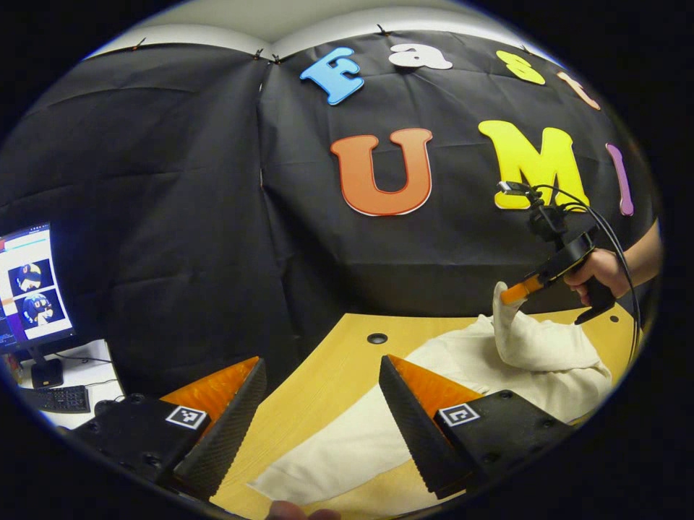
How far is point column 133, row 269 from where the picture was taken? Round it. 41 cm
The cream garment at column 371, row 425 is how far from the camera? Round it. 25 cm
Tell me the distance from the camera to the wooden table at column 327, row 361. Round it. 43 cm
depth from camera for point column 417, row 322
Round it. 58 cm
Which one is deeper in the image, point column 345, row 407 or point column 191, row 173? point column 191, row 173
